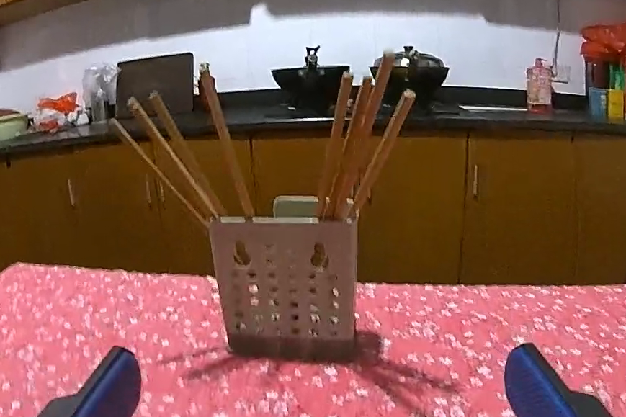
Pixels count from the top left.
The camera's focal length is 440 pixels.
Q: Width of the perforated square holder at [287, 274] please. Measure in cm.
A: 12.7 cm.
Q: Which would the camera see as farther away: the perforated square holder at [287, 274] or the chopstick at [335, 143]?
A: The perforated square holder.
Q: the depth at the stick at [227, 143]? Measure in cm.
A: 34.1 cm.
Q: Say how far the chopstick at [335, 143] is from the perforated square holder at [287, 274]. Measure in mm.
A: 132 mm.
